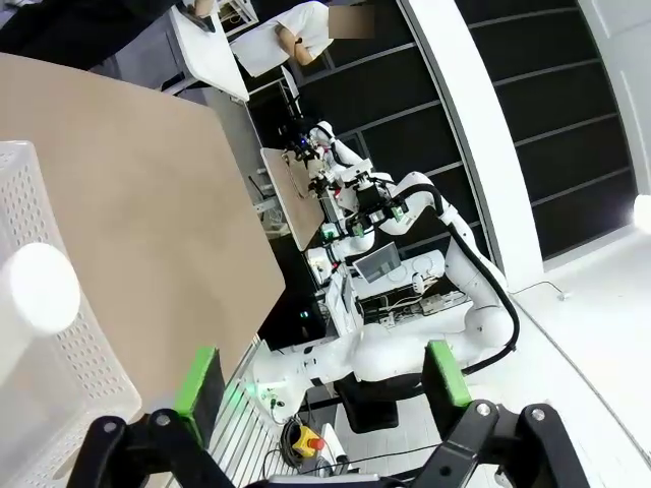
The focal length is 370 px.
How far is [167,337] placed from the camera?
510 millimetres

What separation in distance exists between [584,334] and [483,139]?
2.628 m

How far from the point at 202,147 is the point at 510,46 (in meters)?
4.872

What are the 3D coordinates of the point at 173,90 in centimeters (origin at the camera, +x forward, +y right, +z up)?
(124.2, -58.0, 61.3)

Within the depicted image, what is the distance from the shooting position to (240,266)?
2.840 feet

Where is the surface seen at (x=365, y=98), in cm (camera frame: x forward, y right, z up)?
(458.3, 54.3, 202.2)

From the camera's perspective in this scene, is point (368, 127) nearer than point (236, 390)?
No

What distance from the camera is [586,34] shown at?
373.3 cm

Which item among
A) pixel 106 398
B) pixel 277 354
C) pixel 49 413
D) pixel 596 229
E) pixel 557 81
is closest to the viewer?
pixel 49 413

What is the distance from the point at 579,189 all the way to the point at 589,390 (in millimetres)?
3134

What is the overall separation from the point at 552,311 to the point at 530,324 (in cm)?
32.6

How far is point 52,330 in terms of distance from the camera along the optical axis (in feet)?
0.523

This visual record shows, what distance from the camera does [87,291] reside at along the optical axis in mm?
382

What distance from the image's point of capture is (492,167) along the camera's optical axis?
4.271m

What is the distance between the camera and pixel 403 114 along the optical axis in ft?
14.861

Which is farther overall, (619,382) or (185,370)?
(619,382)

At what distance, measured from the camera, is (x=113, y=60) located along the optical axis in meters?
1.291

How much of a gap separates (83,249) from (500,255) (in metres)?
4.874

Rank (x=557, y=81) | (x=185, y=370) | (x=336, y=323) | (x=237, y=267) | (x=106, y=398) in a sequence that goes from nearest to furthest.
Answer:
(x=106, y=398) → (x=185, y=370) → (x=237, y=267) → (x=336, y=323) → (x=557, y=81)

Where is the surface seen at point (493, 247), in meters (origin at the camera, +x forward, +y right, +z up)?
(4.594, 2.267, 0.043)

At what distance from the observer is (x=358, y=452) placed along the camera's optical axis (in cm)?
297.8

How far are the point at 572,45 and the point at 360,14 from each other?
3.788 m
